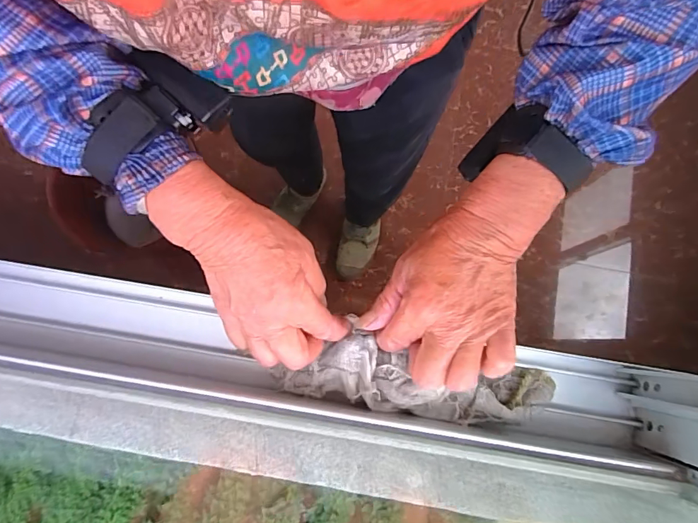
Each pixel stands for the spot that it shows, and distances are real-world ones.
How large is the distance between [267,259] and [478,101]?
1.143m

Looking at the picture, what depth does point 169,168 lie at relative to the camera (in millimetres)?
281

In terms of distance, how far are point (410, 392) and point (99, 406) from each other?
0.276m

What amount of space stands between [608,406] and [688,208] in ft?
3.404

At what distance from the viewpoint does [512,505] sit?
36.4 centimetres

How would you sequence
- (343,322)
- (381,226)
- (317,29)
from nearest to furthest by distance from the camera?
(317,29), (343,322), (381,226)

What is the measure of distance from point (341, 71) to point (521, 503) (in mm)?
388

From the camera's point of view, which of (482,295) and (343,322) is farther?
(343,322)

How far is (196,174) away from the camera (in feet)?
0.951

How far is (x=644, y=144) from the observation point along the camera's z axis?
0.896 feet

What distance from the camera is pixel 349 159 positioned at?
73.1 centimetres

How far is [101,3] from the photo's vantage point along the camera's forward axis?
0.241m

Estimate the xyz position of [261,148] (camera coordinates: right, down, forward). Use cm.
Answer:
(-13.7, -17.8, 69.0)

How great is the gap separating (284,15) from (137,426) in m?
0.353

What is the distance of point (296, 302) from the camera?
12.18 inches

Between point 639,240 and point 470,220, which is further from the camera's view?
point 639,240

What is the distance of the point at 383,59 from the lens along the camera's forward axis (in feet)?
1.180

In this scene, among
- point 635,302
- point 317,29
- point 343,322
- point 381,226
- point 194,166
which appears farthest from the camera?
point 635,302

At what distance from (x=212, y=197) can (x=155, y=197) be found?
35 millimetres

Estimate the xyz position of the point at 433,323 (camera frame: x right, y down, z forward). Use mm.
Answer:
(60, 44, 308)

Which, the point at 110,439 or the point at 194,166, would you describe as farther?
the point at 110,439

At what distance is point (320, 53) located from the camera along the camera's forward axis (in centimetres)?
33.8

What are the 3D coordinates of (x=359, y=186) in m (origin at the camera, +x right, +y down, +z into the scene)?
(0.018, -0.127, 0.744)
